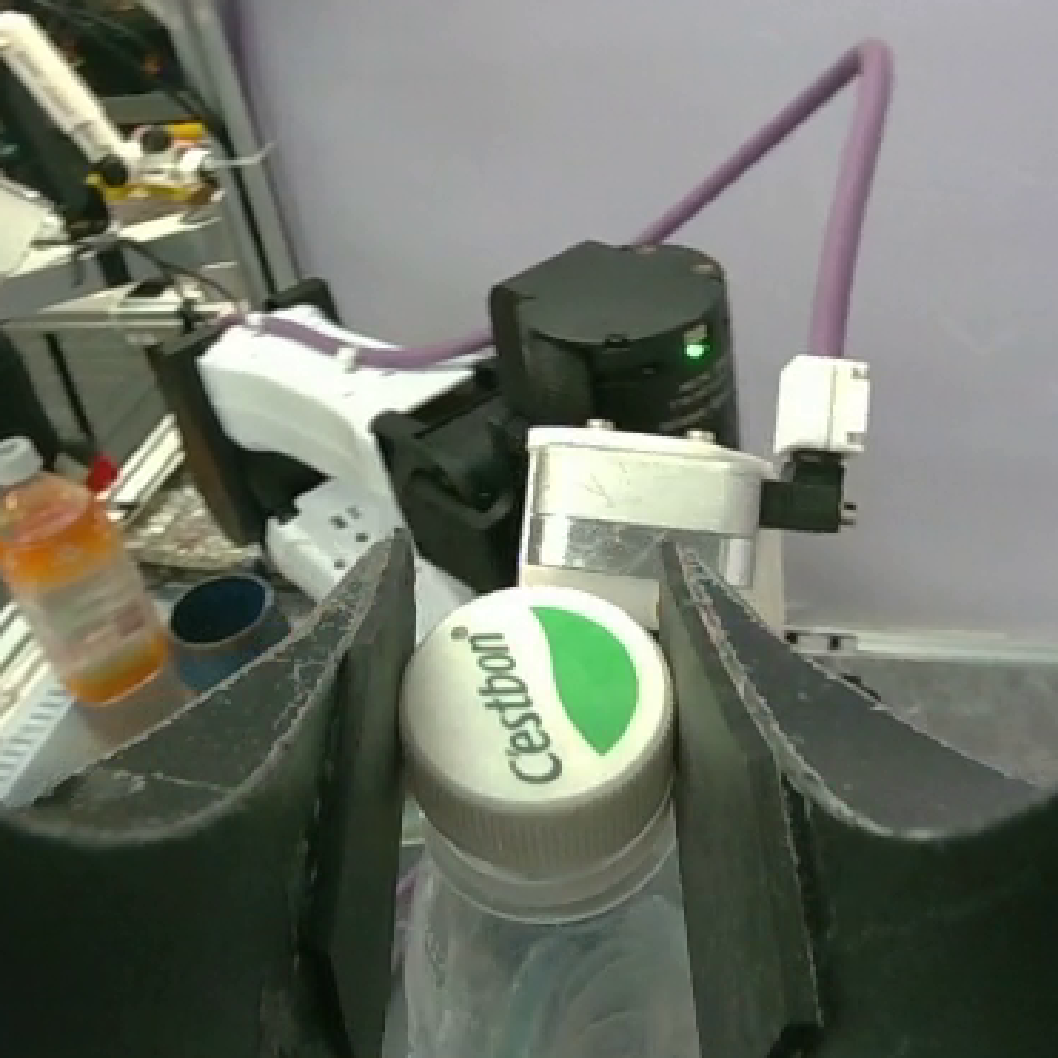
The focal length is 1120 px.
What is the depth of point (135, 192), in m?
1.287
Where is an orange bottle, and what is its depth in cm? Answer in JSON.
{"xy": [52, 537], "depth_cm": 73.5}
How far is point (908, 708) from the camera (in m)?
0.722
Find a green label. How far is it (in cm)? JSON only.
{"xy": [597, 674], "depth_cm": 12.6}
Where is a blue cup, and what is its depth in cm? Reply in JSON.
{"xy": [223, 623], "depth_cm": 81.4}
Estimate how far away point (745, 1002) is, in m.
0.085
